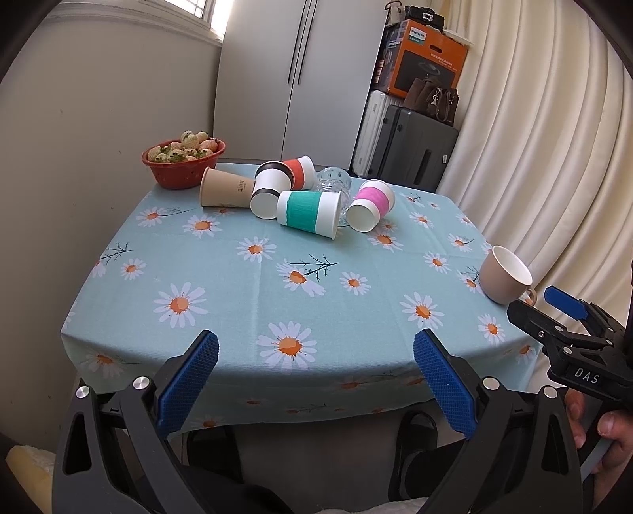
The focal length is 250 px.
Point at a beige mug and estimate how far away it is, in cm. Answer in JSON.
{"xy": [504, 275], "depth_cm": 30.9}
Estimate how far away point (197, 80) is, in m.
0.925
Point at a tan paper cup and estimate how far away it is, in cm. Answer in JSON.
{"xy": [221, 188], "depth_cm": 36.4}
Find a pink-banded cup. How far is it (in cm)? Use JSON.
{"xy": [372, 203], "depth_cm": 39.3}
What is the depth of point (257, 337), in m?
0.239
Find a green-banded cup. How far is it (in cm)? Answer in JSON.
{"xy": [308, 213], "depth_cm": 35.1}
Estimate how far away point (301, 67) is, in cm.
117.4
